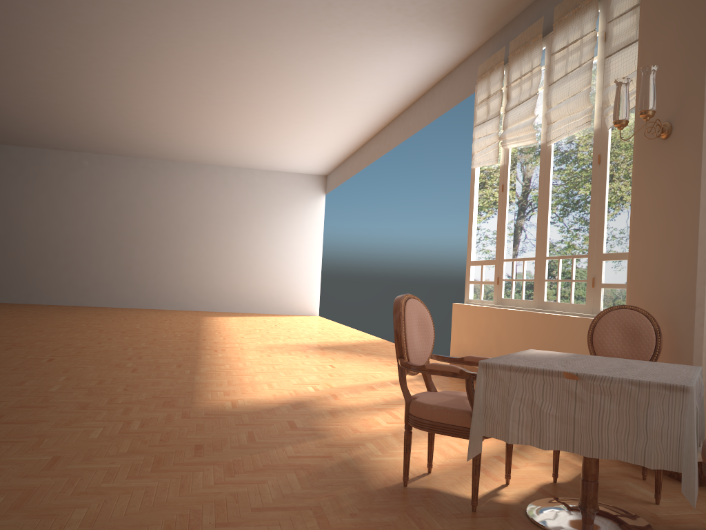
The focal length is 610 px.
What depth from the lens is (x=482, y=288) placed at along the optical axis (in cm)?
694

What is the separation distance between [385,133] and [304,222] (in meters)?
6.12

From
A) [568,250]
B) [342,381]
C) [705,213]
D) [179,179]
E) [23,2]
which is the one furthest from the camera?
[179,179]

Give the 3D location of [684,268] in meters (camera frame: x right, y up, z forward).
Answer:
(1.82, 0.02, 3.35)

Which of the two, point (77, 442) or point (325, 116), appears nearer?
point (77, 442)

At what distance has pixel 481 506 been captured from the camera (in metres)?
2.75

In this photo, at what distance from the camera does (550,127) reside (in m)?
5.64

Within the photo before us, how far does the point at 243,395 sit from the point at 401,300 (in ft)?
8.09

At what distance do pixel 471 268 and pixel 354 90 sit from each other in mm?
3908

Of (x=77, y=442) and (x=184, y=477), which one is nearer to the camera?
(x=184, y=477)

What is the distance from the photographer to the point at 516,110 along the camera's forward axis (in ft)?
20.6

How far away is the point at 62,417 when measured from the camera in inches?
156

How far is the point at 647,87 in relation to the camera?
3.36 metres

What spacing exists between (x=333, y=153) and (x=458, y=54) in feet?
22.1

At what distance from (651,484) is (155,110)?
10.6 metres

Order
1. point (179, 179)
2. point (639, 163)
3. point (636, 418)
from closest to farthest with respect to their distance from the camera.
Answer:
point (636, 418) → point (639, 163) → point (179, 179)

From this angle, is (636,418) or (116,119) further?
(116,119)

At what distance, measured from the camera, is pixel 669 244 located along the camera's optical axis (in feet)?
11.4

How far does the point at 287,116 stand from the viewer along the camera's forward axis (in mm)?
11388

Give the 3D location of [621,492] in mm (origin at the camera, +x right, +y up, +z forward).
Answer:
(1342, -1098, 3056)

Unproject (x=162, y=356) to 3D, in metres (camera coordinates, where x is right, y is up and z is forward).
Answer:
(-2.23, -0.98, 7.14)

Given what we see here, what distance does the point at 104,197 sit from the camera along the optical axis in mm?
16064

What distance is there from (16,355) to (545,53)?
6.30 meters
